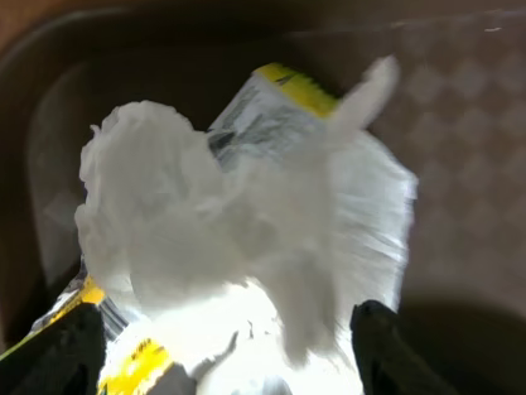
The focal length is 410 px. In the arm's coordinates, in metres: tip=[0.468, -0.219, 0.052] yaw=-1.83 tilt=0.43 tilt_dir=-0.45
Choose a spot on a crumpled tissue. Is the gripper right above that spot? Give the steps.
Crumpled tissue: at (222, 241)
Where the gripper would land: (217, 309)
Error right in the picture: about 0.001 m
Error up in the picture: about 0.018 m
Picture right, in the arm's axes = (cos(yaw), sin(yaw)) = (cos(-1.83), sin(-1.83)) = (-0.256, -0.967)
Picture up, in the arm's axes = (-sin(yaw), cos(yaw)) = (0.967, -0.256)
Move = error right * picture right + error up * picture up = 0.001 * (-0.256, -0.967) + 0.018 * (0.967, -0.256) = (0.017, -0.006) m
Target = tip + move = (0.468, -0.219) + (0.017, -0.006) = (0.485, -0.225) m
Distance to move = sqrt(0.017^2 + (-0.006)^2) = 0.018 m
Lined up (within 0.02 m)? 0.018 < 0.02, so yes
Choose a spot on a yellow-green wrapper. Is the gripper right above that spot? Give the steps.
Yellow-green wrapper: at (284, 83)
Where the gripper would land: (217, 309)
Error right in the picture: about 0.025 m
Error up in the picture: about 0.063 m
Picture right, in the arm's axes = (cos(yaw), sin(yaw)) = (cos(-1.83), sin(-1.83)) = (-0.256, -0.967)
Picture up, in the arm's axes = (-sin(yaw), cos(yaw)) = (0.967, -0.256)
Move = error right * picture right + error up * picture up = 0.025 * (-0.256, -0.967) + 0.063 * (0.967, -0.256) = (0.055, -0.040) m
Target = tip + move = (0.468, -0.219) + (0.055, -0.040) = (0.523, -0.259) m
Distance to move = sqrt(0.055^2 + (-0.040)^2) = 0.068 m
Lined up (within 0.02 m)? 0.068 >= 0.02, so no
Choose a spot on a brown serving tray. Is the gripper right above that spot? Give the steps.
Brown serving tray: at (525, 140)
Where the gripper would land: (217, 309)
Error right in the picture: about 0.119 m
Error up in the picture: about 0.047 m
Picture right, in the arm's axes = (cos(yaw), sin(yaw)) = (cos(-1.83), sin(-1.83)) = (-0.256, -0.967)
Picture up, in the arm's axes = (-sin(yaw), cos(yaw)) = (0.967, -0.256)
Move = error right * picture right + error up * picture up = 0.119 * (-0.256, -0.967) + 0.047 * (0.967, -0.256) = (0.015, -0.127) m
Target = tip + move = (0.468, -0.219) + (0.015, -0.127) = (0.483, -0.346) m
Distance to move = sqrt(0.015^2 + (-0.127)^2) = 0.128 m
Lined up (within 0.02 m)? 0.128 >= 0.02, so no
